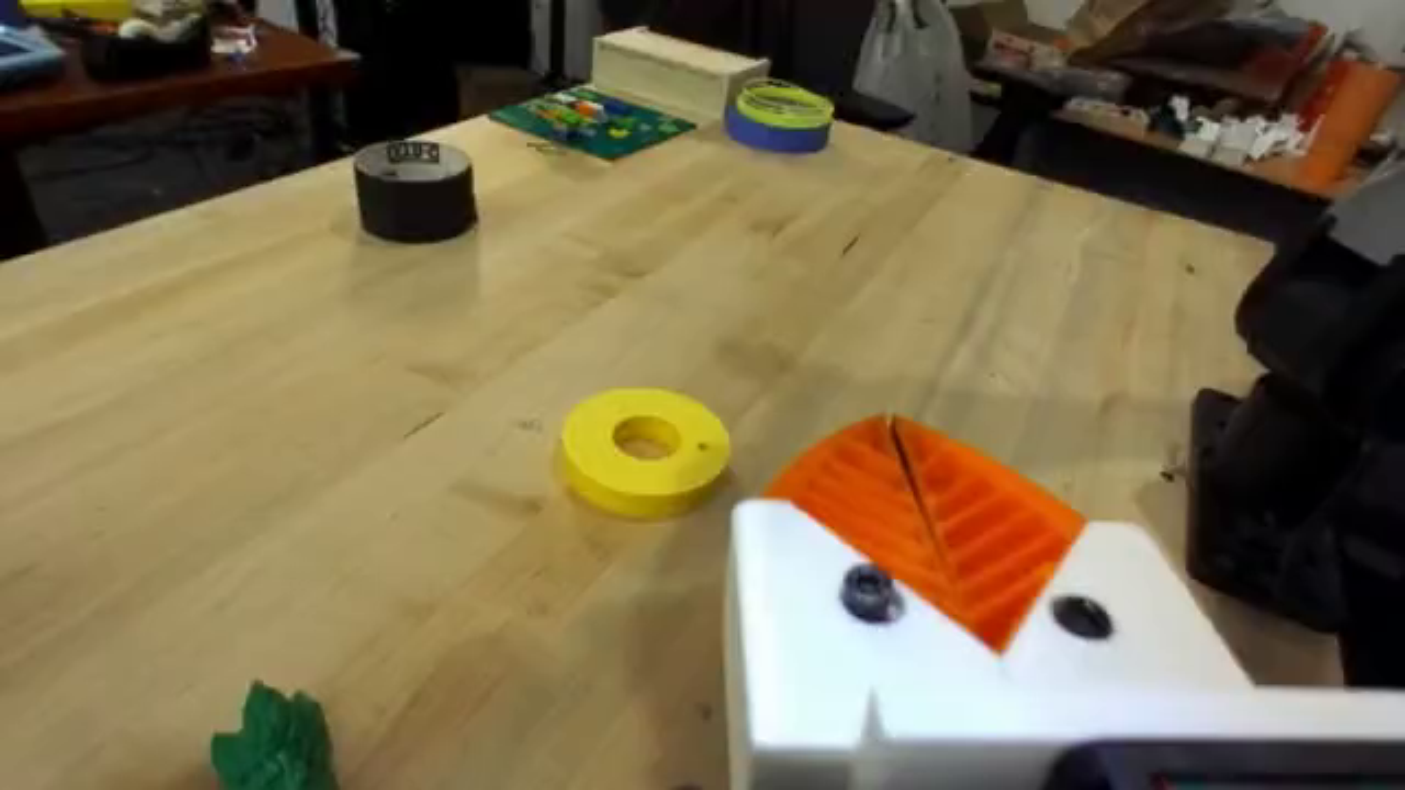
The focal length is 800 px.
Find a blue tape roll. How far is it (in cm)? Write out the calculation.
Pixel: (782, 115)
Edges: (727, 106), (830, 127)
Size in pixels = √((830 - 727)² + (127 - 106)²) = 105 px
Actual size ≈ 11.7 cm
Distance from the camera = focal length · actual size / size in pixels = 800 · 11.7 / 105 = 89.1 cm
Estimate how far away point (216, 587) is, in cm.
33.4
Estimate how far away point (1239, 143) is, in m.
1.62
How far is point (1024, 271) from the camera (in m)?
0.70
